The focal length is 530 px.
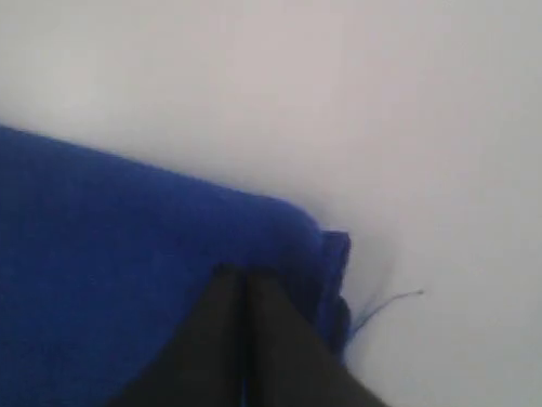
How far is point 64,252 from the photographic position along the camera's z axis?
0.464 feet

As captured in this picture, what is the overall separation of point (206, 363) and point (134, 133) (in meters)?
0.090

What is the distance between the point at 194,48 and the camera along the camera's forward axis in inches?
5.95

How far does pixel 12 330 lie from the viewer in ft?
0.469

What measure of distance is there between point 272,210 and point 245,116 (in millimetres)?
30

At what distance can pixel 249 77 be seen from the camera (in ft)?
0.488

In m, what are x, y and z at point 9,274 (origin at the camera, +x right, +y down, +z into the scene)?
(-0.071, 0.019, 0.143)

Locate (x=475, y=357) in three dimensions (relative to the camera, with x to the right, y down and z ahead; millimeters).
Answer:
(51, 38, 141)

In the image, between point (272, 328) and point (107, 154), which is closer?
point (272, 328)

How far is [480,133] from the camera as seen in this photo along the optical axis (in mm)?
141

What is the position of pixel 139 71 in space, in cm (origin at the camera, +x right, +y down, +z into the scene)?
(-3.9, -3.9, 15.3)

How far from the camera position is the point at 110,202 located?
5.54 inches

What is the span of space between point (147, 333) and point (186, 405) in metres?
0.073

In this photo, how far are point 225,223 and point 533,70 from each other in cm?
8.8

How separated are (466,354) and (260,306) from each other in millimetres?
70

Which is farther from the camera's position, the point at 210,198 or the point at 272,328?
the point at 210,198

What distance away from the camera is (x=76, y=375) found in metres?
0.140

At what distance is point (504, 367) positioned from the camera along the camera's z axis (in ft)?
0.459

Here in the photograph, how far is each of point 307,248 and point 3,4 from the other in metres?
0.120

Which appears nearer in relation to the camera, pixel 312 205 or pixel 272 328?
pixel 272 328

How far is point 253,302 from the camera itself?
9.9 centimetres
